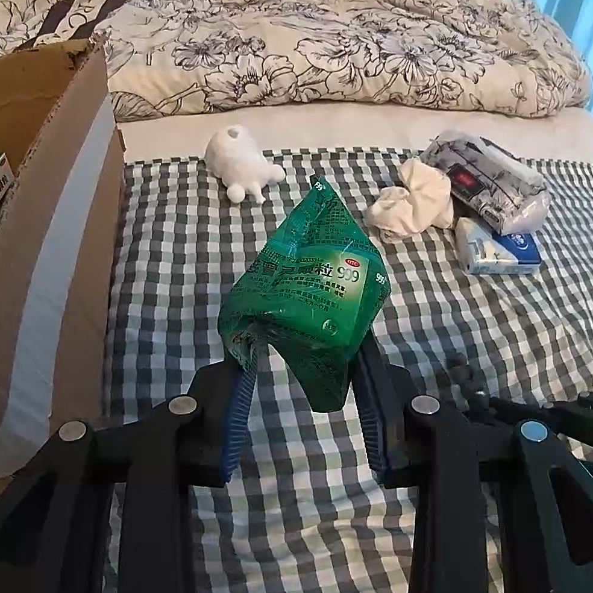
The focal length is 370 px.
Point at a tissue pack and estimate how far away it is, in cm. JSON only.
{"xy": [496, 251], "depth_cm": 28.5}
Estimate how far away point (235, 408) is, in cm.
8.3
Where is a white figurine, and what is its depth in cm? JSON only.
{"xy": [243, 170], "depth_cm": 31.5}
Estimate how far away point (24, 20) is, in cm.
45.0
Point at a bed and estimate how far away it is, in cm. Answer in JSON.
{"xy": [527, 323], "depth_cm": 25.3}
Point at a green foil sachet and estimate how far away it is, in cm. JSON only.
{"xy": [310, 293], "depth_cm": 10.1}
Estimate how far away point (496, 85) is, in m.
0.461
